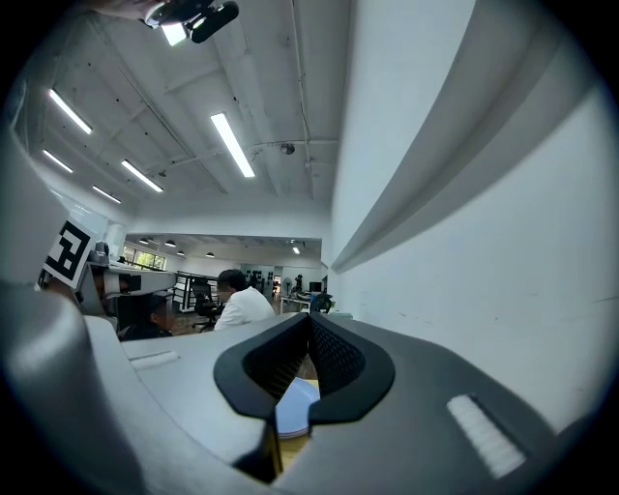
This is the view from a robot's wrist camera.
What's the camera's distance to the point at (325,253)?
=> About 300.9 cm.
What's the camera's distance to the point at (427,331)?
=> About 38.7 cm.
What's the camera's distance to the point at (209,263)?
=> About 464.9 cm.
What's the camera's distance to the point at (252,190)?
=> About 354.3 cm.
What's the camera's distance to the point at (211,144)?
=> About 215.8 cm.
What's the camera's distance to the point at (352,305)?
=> About 151.3 cm.
